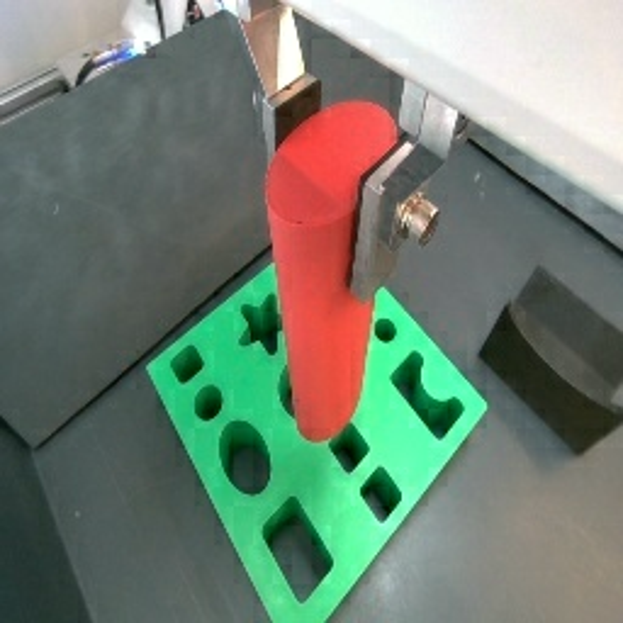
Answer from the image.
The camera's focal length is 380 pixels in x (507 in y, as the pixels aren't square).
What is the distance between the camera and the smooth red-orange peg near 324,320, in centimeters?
15.9 cm

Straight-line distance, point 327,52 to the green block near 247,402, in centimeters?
37.0 cm

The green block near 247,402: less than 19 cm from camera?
no

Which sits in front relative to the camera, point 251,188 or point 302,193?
point 302,193

